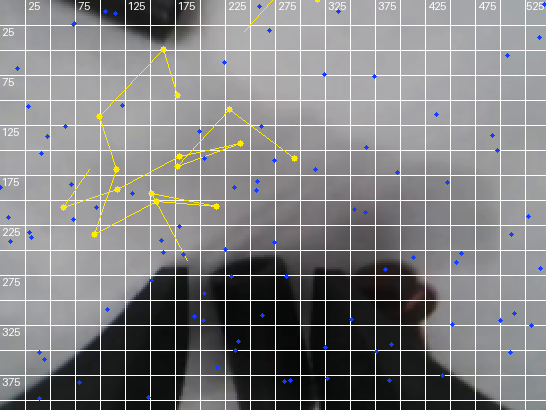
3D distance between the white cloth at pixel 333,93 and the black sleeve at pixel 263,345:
6.1 centimetres
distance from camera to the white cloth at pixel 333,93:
12.8 centimetres
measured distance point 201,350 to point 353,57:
8.0 centimetres
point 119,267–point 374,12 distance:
8.6 centimetres
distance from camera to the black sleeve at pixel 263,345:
11.4 centimetres
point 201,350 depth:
12.9 centimetres
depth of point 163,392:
9.6 centimetres
